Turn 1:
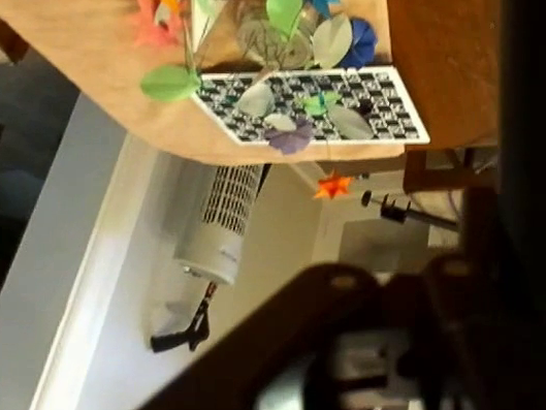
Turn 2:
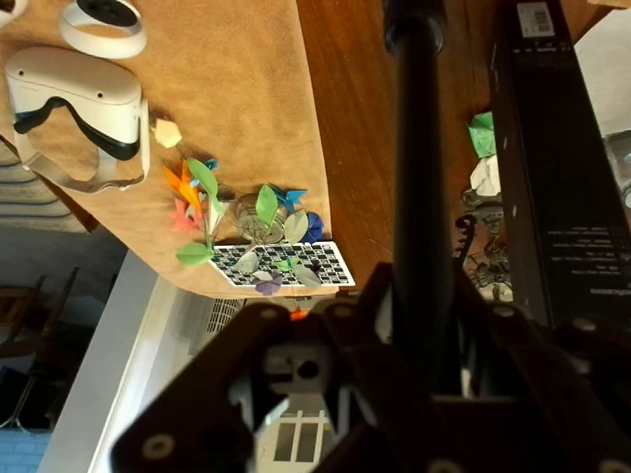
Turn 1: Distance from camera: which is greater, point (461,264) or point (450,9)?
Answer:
Point (450,9).
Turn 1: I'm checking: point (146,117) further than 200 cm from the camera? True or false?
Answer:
False.
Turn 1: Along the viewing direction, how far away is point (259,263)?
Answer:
222.4 cm.
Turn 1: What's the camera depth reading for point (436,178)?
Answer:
183.2 cm.
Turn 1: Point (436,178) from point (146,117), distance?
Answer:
93.7 cm.
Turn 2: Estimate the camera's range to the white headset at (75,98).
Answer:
60.3 cm.
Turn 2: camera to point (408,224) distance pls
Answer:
14.6 cm.
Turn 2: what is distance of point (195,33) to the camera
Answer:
60.4 cm.
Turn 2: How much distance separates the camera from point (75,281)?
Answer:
279.7 cm.
